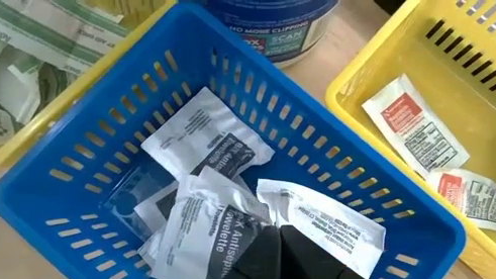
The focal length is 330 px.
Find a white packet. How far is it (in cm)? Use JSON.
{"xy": [412, 127], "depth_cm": 18.9}
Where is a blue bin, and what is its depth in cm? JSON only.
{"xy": [56, 190], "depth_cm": 14.2}
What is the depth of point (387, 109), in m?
0.19
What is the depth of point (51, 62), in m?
0.16
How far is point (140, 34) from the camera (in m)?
0.13
